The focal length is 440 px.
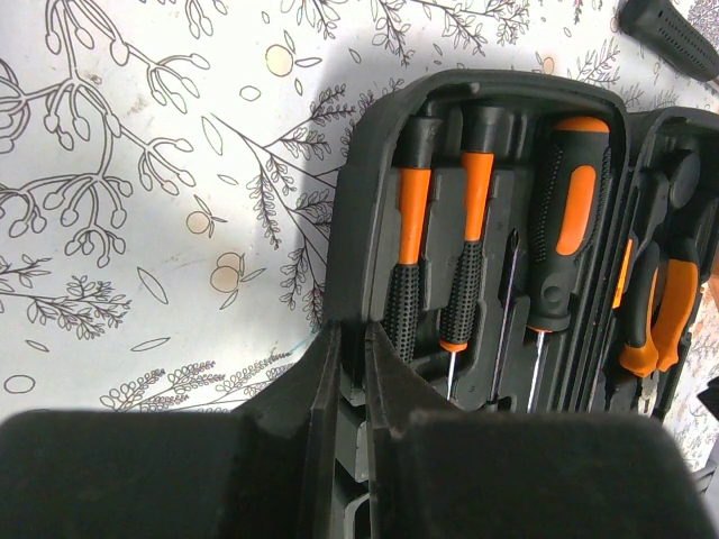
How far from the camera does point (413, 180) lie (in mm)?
137

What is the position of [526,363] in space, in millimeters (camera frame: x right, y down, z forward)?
(80, 43, 213)

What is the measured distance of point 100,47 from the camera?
10.6 centimetres

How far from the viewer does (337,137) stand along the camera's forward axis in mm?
149

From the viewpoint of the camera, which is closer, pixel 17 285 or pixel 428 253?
pixel 17 285

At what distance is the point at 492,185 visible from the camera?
16.4 cm

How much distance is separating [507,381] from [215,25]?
0.605 ft

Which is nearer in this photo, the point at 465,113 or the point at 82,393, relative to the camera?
the point at 82,393

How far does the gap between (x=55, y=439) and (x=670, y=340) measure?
0.34 metres

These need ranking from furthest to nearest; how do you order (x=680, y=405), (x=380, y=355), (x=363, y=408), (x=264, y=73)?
(x=680, y=405) → (x=264, y=73) → (x=380, y=355) → (x=363, y=408)

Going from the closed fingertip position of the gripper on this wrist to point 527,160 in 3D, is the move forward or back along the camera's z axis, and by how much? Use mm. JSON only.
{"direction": "forward", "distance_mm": 36}

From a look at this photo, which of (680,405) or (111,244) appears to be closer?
(111,244)

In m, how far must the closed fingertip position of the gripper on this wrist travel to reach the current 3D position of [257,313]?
0.03

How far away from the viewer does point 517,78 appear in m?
0.14

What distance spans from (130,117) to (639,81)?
0.27 metres

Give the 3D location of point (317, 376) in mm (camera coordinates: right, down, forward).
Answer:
(-10, 22, 95)

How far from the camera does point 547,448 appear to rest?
33 millimetres

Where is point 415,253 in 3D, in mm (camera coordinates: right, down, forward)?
(17, -7, 146)

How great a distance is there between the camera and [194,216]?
0.425 ft

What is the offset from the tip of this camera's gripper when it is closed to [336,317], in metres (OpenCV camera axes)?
(-0.005, -0.004, 0.002)

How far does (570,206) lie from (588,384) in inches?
4.49

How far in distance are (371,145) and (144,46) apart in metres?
0.07

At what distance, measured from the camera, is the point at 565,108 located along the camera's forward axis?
6.73 inches

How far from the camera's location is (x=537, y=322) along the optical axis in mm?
206

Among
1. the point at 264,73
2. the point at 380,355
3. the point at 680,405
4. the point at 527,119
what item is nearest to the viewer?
the point at 380,355

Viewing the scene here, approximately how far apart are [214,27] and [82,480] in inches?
4.81

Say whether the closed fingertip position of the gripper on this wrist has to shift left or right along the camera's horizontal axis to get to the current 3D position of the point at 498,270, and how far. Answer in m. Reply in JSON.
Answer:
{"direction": "right", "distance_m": 0.060}
